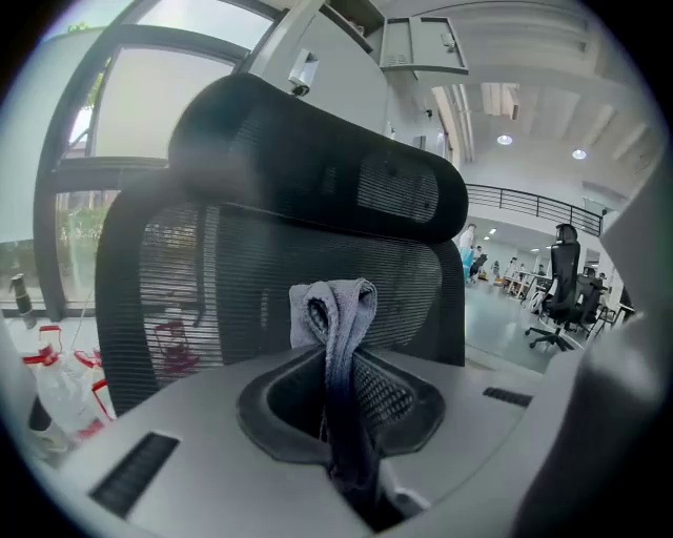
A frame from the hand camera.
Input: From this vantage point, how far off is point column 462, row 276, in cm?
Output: Its depth is about 28.4 cm.
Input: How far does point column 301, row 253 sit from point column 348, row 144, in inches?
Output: About 5.7 in, straight-line.
